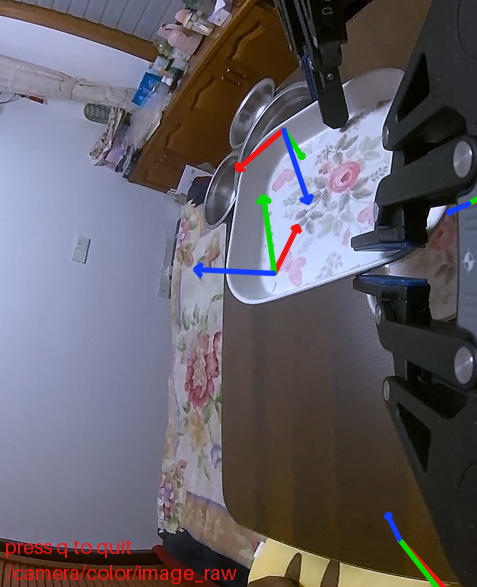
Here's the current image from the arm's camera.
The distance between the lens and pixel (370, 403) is 0.9 ft.
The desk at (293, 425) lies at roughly 1.2 ft from the camera.
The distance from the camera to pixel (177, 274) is 5.0 ft.
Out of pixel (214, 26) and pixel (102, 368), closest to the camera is pixel (214, 26).
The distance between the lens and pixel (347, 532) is 0.9 ft.
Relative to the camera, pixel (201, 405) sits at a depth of 3.8 ft.
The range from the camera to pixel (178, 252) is 5.1 ft.
